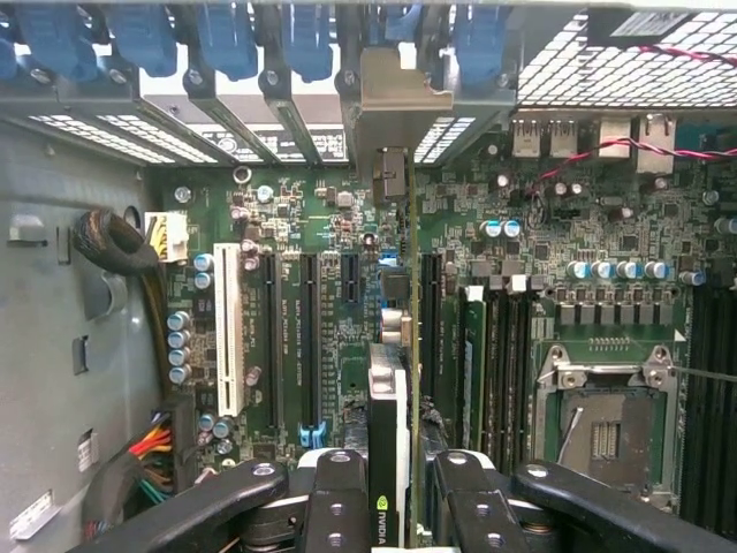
Question: How far do you reckon the green motherboard near x=335, y=230 is from the surface at x=100, y=108? I need it in cm.
Answer: 12.3 centimetres

Question: How far do you reckon the surface at x=226, y=457 is from the surface at x=317, y=104? I need it in cm.
Answer: 19.2 centimetres

Question: How far do you reckon the surface at x=207, y=423 is from the surface at x=643, y=351? I need it in cm.
Answer: 23.1 centimetres

Question: How far do you reckon the surface at x=697, y=507 is from the surface at x=100, y=281? I need it in cm.
Answer: 32.1 centimetres

